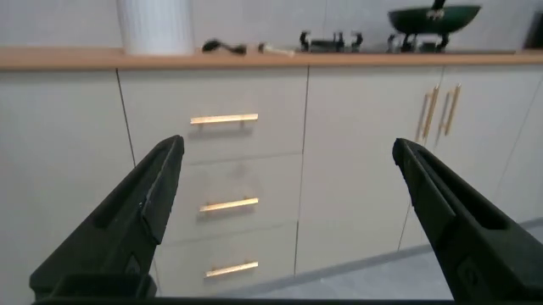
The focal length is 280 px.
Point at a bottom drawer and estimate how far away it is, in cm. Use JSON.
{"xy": [206, 267], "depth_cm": 72.9}
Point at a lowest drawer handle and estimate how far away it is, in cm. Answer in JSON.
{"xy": [251, 265], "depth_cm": 76.2}
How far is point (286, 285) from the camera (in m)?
0.802
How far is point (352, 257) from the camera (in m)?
0.899
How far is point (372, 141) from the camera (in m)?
0.706
